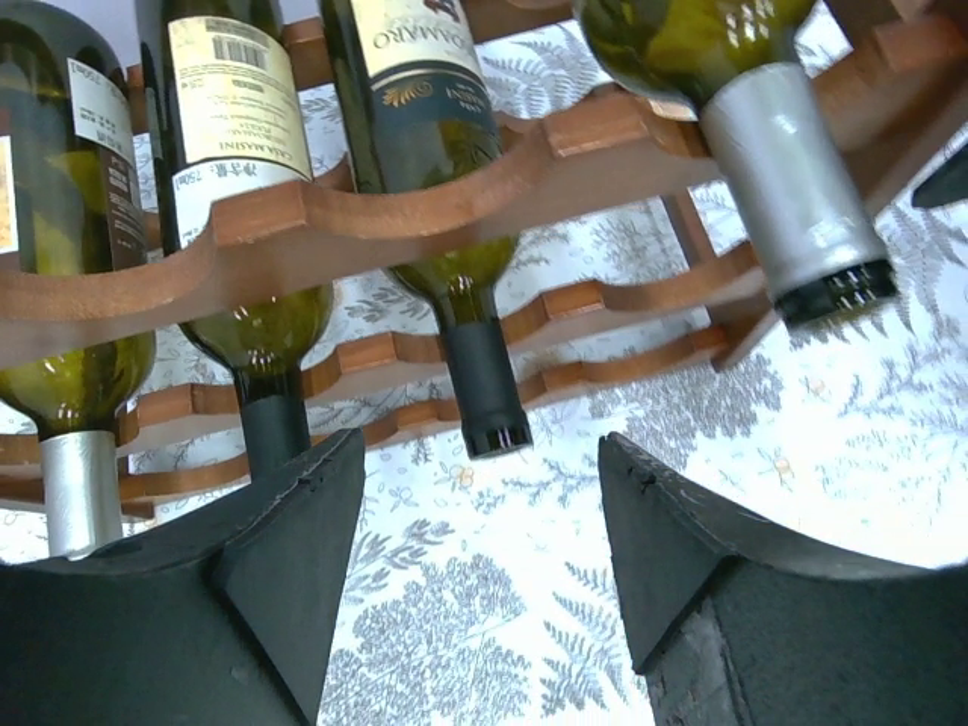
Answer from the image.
Suppose a leash fixed at the camera lets a toy go as far as the scalloped rail @ (288, 238) at most. Could the toy get to the wine bottle @ (227, 129)? Answer: no
To touch the scalloped rail @ (288, 238), would the camera have to travel farther than the wine bottle @ (227, 129) is from it? Answer: no
